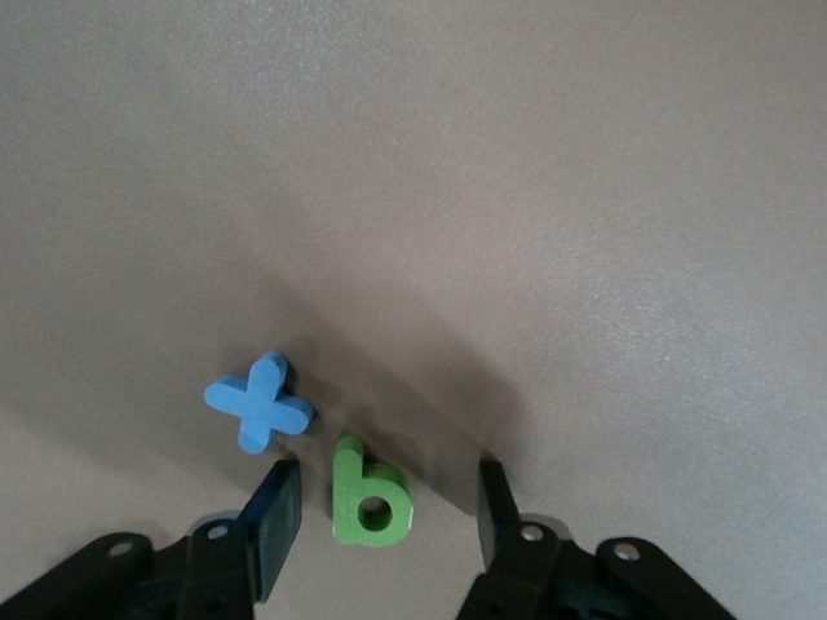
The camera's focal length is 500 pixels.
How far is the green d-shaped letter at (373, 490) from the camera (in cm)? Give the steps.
Actual size ≈ 2.2 cm
Endpoints: (334, 490), (410, 490)
Apparent size = 410 - 334 = 76 px
Depth = focal length · actual size / apparent size = 500 · 2.2 / 76 = 14.5 cm
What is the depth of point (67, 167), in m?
0.133
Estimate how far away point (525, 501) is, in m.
0.152
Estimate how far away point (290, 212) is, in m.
0.134
